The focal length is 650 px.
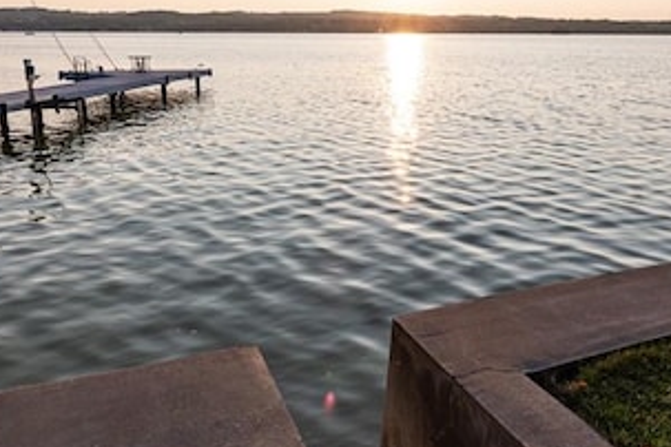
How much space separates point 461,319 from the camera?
584 centimetres

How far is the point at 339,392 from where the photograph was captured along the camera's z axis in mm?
7004

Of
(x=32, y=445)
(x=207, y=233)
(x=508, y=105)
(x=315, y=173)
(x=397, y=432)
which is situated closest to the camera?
(x=32, y=445)

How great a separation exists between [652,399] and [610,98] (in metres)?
33.3

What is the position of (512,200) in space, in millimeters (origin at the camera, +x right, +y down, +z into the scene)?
(3851, -529, 13900)

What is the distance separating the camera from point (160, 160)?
1948 centimetres

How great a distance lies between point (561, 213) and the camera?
12845 mm

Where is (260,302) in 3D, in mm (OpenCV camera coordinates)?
(-1007, 1051, 9183)

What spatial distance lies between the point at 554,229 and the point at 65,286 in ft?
27.0

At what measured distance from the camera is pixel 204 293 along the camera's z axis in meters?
9.53

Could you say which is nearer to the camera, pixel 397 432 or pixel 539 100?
pixel 397 432

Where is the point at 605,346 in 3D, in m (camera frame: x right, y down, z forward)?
(2.22, 0.99, 5.32)

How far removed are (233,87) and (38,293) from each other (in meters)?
36.6

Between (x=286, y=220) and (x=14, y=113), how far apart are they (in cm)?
2421

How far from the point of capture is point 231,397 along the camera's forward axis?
15.7 feet

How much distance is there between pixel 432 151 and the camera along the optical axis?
783 inches

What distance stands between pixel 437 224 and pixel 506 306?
20.8 feet

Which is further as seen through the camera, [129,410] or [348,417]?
[348,417]

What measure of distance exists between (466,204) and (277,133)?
11794mm

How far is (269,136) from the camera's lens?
2354cm

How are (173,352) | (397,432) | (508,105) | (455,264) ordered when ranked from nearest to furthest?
(397,432) → (173,352) → (455,264) → (508,105)

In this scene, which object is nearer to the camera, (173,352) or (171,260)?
(173,352)

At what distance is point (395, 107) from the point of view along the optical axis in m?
32.3
